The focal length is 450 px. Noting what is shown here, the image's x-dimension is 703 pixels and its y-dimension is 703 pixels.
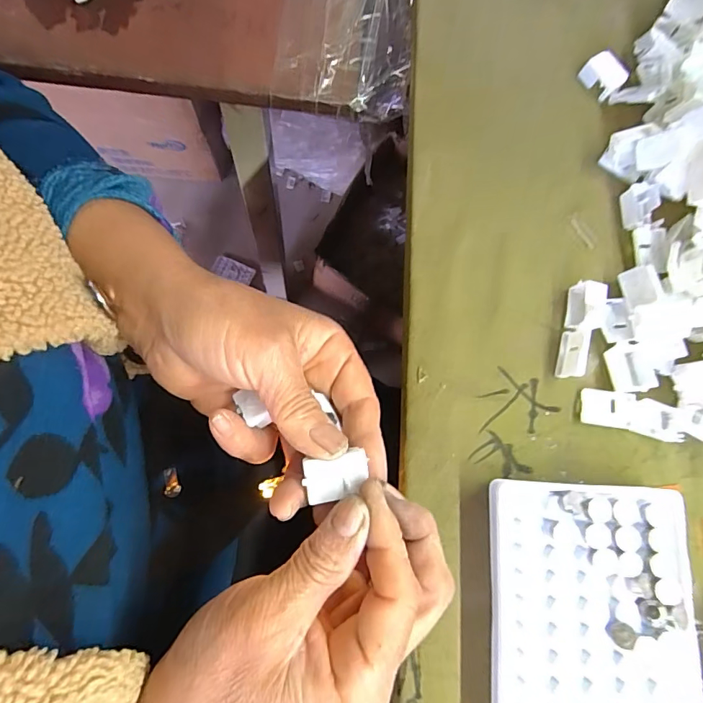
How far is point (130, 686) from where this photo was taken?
17.2cm

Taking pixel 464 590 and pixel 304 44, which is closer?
pixel 464 590

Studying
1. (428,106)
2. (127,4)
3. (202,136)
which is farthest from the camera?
(202,136)

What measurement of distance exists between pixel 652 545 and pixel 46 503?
272 millimetres

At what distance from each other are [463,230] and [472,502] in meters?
0.156

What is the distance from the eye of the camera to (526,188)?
281 mm

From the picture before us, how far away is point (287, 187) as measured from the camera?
1092mm

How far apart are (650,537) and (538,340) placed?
112mm

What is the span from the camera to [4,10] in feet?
1.071

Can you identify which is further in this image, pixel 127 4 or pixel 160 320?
pixel 127 4

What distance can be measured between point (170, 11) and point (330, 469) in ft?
1.181

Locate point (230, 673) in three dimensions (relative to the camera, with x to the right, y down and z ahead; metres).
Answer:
(-0.043, 0.114, 0.161)

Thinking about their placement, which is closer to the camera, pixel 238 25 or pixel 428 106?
pixel 428 106

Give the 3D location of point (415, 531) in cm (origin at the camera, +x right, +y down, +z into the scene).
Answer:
(2.6, 7.4, 18.8)

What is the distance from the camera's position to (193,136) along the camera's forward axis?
90.2 centimetres

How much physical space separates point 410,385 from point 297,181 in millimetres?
956

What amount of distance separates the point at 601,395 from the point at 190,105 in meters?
0.872

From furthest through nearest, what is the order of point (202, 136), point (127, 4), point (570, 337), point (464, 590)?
point (202, 136), point (127, 4), point (570, 337), point (464, 590)

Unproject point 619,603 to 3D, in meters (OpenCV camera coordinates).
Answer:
(0.129, 0.121, 0.218)

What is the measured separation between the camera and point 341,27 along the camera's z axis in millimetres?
341

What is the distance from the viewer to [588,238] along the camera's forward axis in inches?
10.90

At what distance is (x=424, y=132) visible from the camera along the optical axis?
284 millimetres

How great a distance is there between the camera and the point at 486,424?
250 mm
